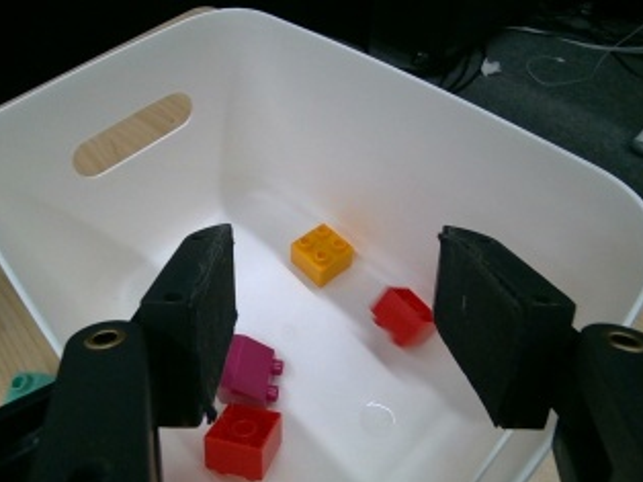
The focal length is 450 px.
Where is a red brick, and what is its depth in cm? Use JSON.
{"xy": [400, 314], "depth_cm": 27.0}
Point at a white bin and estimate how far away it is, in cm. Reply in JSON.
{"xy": [500, 132], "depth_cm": 18.6}
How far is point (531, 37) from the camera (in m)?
1.620
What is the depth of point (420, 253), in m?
0.271
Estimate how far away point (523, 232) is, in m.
0.204
